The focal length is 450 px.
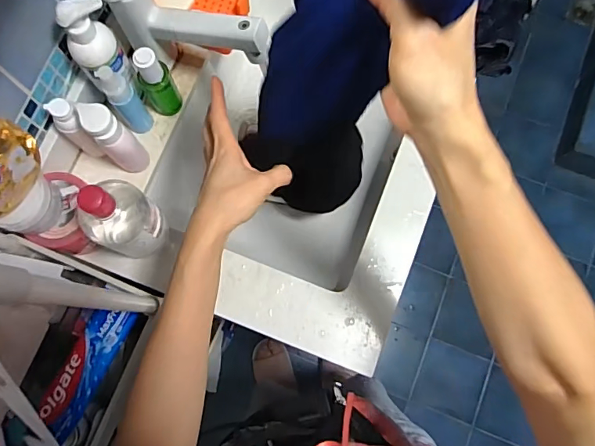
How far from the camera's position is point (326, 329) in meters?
0.569

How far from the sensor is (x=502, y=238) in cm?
30.1

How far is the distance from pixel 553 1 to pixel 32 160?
183.5cm

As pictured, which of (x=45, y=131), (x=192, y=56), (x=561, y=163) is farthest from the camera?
(x=561, y=163)

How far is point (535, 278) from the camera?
30.7 centimetres

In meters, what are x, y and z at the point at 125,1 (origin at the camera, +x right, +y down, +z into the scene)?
(-0.189, -0.242, 0.491)

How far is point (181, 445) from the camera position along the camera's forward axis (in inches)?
14.80

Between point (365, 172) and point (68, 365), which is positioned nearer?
point (68, 365)

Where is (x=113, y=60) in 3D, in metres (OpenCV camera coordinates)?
(-0.209, -0.184, 0.508)

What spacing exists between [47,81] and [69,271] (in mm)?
223

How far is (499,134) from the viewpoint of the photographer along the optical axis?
5.293 feet

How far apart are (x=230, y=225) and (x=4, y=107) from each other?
0.924ft

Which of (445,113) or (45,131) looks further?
(45,131)

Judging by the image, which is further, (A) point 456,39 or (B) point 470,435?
(B) point 470,435

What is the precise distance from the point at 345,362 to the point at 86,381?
295 mm

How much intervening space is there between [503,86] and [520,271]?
149.8 centimetres

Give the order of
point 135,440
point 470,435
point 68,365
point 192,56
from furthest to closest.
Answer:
point 470,435, point 192,56, point 68,365, point 135,440

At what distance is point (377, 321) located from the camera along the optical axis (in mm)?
568

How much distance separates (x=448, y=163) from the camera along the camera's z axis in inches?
11.67

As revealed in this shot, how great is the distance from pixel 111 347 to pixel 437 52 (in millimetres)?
415

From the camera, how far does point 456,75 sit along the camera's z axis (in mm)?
269

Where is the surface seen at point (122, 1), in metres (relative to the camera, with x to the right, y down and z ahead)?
(-0.194, -0.243, 0.494)

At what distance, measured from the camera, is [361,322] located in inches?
22.36
